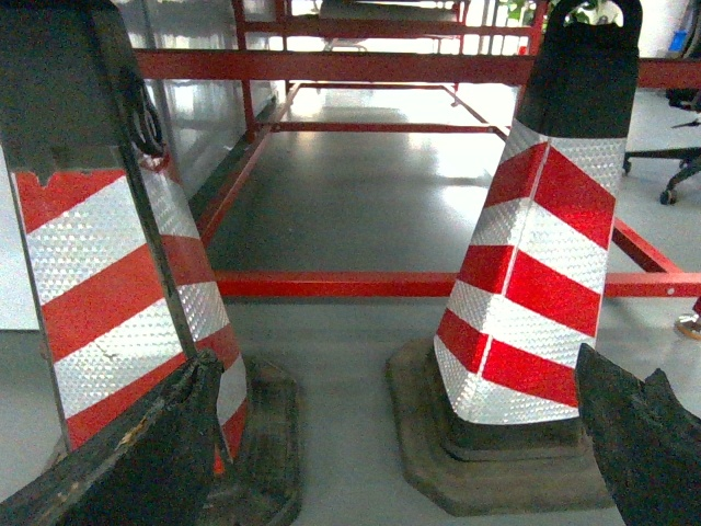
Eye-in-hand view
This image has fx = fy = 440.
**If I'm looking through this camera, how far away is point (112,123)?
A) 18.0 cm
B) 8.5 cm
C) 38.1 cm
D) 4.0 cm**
C) 38.1 cm

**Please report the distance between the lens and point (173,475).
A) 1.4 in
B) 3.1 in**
B) 3.1 in

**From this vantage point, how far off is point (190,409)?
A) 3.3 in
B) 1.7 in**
A) 3.3 in

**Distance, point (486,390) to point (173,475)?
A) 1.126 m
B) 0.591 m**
B) 0.591 m

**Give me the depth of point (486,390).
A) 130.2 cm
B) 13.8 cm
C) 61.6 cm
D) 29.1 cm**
C) 61.6 cm

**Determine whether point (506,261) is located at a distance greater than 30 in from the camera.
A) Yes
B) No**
B) No

